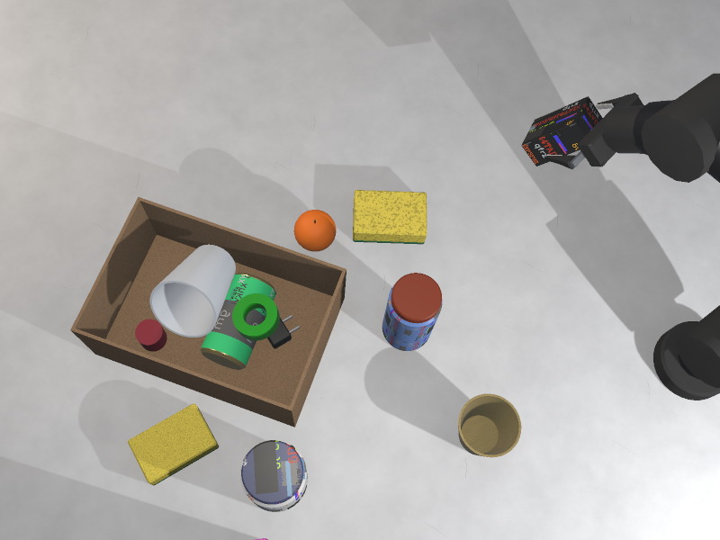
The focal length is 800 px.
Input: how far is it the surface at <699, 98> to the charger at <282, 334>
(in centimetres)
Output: 60.8 centimetres
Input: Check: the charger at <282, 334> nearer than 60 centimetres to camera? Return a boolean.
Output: false
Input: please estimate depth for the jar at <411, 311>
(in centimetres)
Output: 101.7 centimetres
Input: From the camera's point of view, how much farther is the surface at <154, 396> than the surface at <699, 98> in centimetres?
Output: 27.4 centimetres
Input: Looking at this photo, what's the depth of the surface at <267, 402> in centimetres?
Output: 99.8 centimetres
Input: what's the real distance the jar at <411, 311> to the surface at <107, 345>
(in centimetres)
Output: 38.9 centimetres
